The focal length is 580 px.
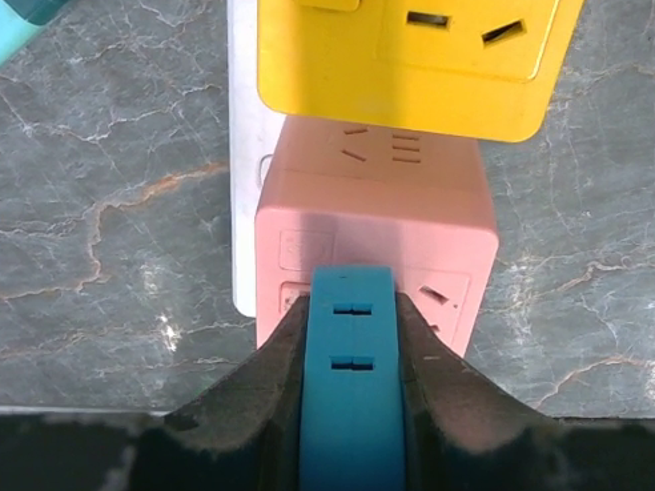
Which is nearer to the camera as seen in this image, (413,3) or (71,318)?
(413,3)

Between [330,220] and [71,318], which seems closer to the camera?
[330,220]

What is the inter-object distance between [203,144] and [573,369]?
8.38 inches

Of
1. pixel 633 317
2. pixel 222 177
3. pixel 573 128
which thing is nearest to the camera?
pixel 573 128

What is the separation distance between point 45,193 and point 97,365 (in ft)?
0.37

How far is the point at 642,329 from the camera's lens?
0.881 feet

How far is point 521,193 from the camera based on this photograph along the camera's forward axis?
0.23 metres

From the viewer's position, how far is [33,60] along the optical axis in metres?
0.21

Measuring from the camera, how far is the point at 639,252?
24.0 cm

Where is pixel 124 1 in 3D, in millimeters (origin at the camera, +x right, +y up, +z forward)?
(-68, 82, 196)

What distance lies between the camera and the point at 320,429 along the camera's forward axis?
3.81 inches

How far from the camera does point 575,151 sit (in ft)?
0.70

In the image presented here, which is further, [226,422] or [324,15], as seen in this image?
[324,15]

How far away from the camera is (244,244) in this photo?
252 millimetres

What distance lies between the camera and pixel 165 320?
0.969 feet

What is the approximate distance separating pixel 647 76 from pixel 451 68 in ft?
0.41

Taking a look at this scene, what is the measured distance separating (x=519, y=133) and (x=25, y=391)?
1.093 feet

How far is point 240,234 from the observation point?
249 millimetres

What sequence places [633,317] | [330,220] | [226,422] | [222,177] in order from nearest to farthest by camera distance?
[226,422]
[330,220]
[222,177]
[633,317]

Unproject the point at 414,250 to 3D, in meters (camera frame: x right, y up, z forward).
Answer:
(0.021, -0.001, 0.139)

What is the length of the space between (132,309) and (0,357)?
3.71 inches

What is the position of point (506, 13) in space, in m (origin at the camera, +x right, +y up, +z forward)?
(0.032, 0.042, 0.101)

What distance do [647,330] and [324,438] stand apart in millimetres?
232
